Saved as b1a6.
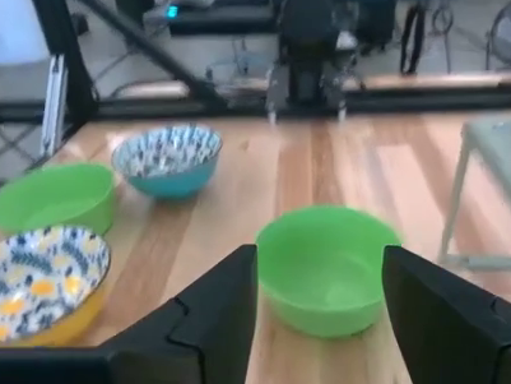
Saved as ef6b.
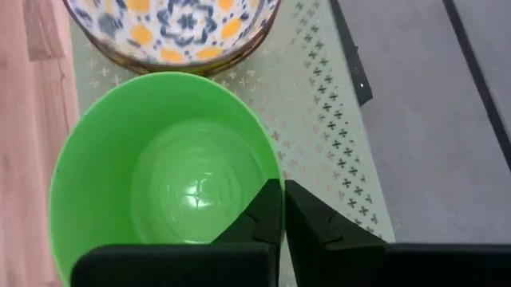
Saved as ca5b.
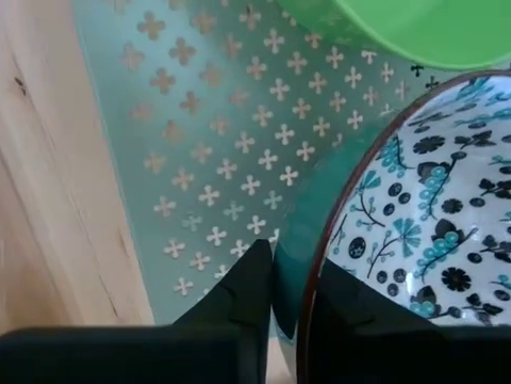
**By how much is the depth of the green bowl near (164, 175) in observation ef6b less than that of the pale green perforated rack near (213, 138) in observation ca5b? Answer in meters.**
0.11 m

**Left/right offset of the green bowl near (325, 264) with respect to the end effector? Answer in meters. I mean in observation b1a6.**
0.03 m right

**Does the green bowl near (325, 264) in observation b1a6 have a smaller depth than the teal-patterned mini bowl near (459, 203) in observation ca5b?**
no

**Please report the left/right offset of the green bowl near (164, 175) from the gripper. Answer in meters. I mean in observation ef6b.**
0.07 m left

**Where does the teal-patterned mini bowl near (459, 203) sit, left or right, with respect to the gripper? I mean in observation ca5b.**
right

